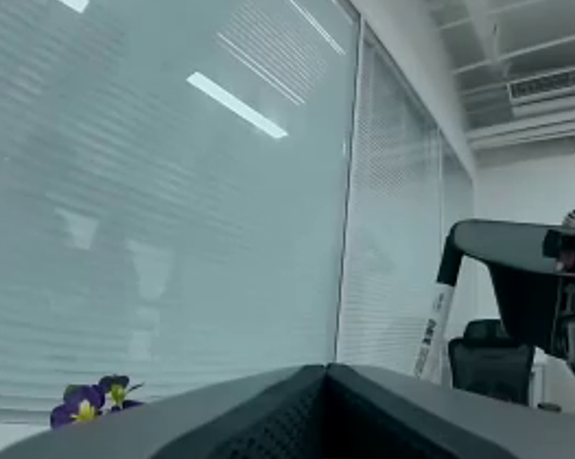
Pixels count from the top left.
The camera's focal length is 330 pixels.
The spot at <302, 252> or the spot at <180, 95>: which one is nearer the camera?
Answer: The spot at <180, 95>.
which of the spot at <186, 243> and the spot at <471, 119> does the camera see from farther away
Answer: The spot at <471, 119>.
depth of the spot at <490, 57>
(in mm)
Answer: ~2350 millimetres.
What's the camera's distance to the spot at <416, 165>? (in mm)
Answer: ~1692 millimetres.
What's the range from the camera to the spot at <182, 182>? (in mm)
Answer: ~685 millimetres.
